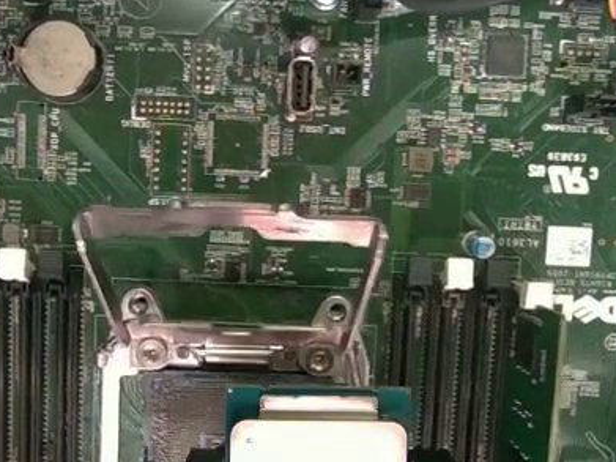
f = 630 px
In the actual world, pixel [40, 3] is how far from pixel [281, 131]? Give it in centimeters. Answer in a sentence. The Euclidean distance from pixel [40, 3] to pixel [281, 131] measures 7.5 centimeters.
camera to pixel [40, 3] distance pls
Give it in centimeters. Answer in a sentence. Pixel [40, 3] is at a depth of 16.9 centimeters.
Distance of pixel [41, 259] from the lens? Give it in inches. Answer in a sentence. The estimated depth of pixel [41, 259] from the camera is 6.2 inches.
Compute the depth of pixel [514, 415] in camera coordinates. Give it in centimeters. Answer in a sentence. The depth of pixel [514, 415] is 17.3 centimeters.
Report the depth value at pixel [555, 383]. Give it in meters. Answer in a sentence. Pixel [555, 383] lies at roughly 0.153 meters from the camera.
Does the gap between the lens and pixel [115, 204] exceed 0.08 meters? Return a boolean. True
